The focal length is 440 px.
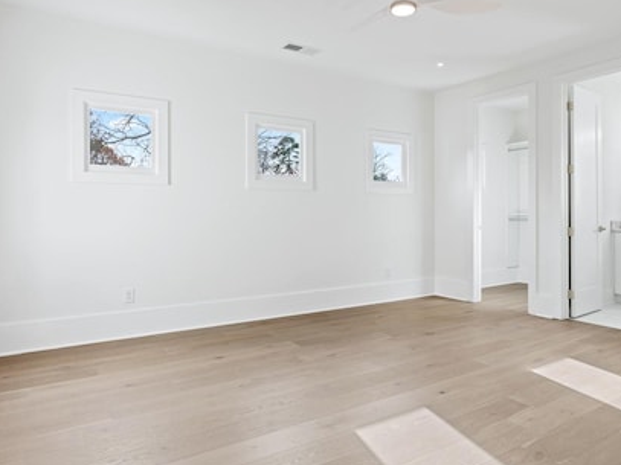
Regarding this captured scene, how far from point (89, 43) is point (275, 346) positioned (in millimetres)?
3187

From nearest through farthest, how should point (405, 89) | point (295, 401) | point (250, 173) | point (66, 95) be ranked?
point (295, 401)
point (66, 95)
point (250, 173)
point (405, 89)

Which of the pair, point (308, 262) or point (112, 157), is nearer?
point (112, 157)

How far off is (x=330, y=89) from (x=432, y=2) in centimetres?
265

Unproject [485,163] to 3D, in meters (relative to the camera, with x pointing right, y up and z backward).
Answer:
(2.86, 1.13, -7.07)

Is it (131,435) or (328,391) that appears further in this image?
(328,391)

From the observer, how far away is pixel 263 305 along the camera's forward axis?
16.1 ft

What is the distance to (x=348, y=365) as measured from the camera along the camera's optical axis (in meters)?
3.43

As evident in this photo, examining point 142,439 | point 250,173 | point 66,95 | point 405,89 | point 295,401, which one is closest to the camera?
point 142,439

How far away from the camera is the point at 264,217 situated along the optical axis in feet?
16.1

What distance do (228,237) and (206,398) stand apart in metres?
2.12

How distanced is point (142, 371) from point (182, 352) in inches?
18.0

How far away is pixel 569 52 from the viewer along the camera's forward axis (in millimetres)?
4525

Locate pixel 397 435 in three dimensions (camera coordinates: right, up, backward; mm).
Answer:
(457, -1058, -2337)

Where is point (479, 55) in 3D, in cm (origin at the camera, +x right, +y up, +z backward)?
(184, 193, -466)

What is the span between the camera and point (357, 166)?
5.57m

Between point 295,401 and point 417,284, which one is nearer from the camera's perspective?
point 295,401

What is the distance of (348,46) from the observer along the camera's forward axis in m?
4.43

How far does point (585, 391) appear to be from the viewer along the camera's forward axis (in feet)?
9.49

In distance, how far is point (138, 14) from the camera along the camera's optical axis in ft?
12.1

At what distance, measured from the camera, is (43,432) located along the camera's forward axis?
240cm

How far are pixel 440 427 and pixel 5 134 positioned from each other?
3.91 metres

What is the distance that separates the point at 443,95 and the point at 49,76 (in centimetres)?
479
